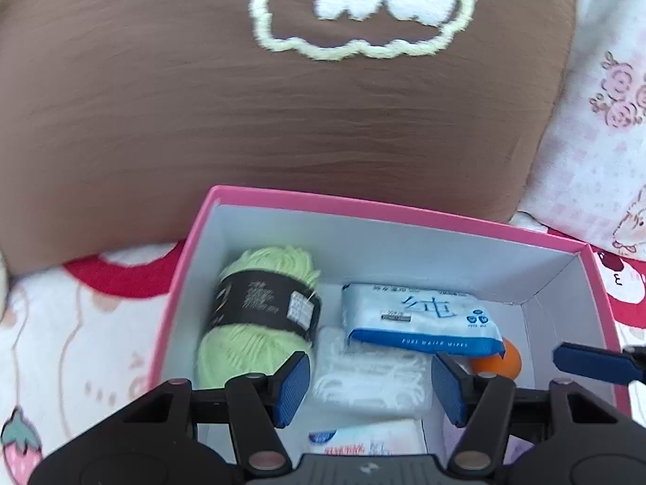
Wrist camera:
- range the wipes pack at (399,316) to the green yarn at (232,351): 113 mm
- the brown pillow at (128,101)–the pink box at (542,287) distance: 379 mm
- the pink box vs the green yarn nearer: The green yarn
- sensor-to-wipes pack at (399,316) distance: 239 mm
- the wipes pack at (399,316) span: 114 mm
